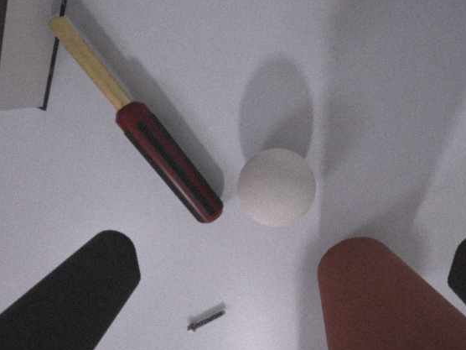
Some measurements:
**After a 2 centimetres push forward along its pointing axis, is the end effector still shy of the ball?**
yep

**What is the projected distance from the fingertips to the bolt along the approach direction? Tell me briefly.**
Approx. 8.1 centimetres.

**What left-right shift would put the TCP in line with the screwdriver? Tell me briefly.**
Probably 7.1 centimetres to the left.

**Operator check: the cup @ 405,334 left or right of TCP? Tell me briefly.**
From what I can see, right.

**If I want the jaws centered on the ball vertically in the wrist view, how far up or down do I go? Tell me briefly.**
Roughly 1.1 centimetres up.

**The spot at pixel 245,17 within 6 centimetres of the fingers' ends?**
nope

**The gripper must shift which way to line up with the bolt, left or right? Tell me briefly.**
Left, as far as I can tell.

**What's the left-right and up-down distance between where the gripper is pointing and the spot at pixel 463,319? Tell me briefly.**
The move is 7.5 centimetres to the right and 3.8 centimetres down.

